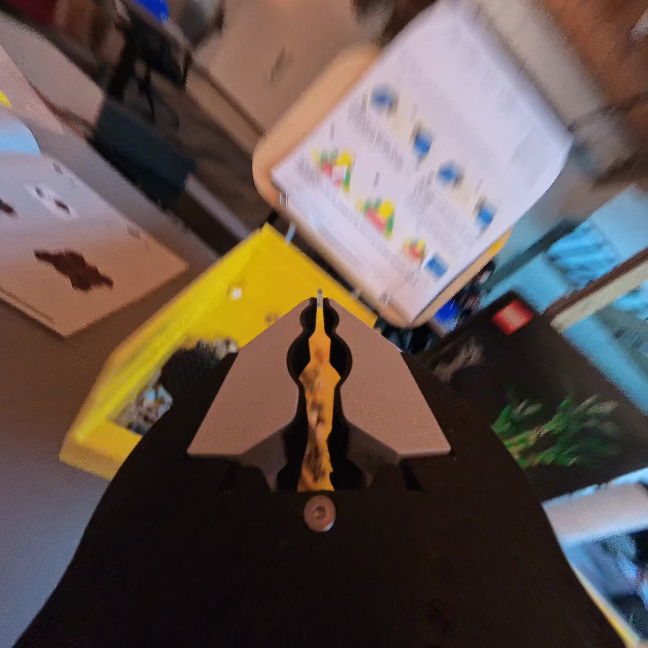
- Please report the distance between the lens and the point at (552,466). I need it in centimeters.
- about 27.2 cm
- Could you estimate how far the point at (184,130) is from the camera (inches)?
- about 112.6 in
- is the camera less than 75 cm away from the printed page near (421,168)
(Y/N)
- Y
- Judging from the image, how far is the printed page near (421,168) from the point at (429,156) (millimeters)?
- about 19 mm
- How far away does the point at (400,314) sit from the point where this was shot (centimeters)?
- about 39.8 cm
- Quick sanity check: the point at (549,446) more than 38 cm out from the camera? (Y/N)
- N
